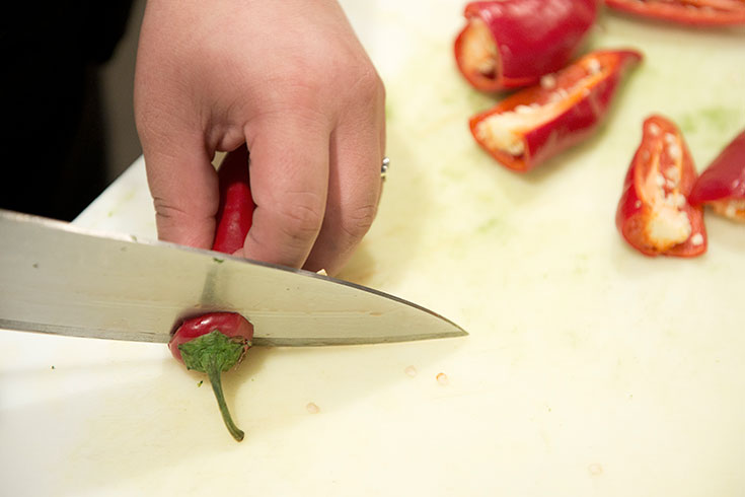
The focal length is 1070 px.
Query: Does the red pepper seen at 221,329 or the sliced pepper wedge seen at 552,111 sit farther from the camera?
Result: sliced pepper wedge
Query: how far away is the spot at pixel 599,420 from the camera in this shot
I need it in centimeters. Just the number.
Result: 38.5
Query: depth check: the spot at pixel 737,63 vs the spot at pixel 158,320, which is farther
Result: spot at pixel 737,63
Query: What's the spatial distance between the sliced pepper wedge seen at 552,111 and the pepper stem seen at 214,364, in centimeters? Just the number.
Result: 18.6
